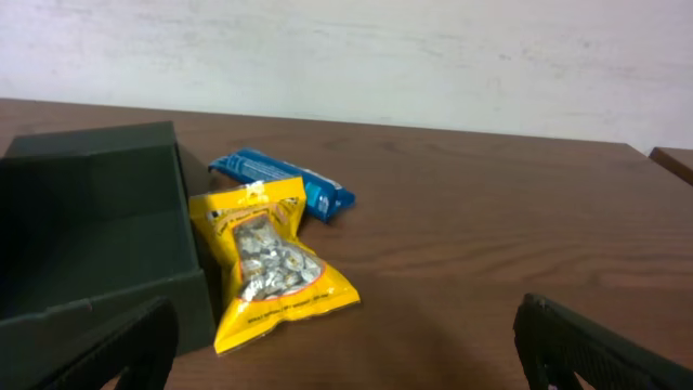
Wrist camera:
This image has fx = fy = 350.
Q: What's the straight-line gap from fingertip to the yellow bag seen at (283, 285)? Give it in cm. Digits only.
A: 18.4
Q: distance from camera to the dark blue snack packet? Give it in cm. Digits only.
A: 40.6
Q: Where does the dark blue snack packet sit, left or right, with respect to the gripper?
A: left
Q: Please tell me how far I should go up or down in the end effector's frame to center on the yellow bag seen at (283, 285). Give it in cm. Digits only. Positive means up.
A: -10.5
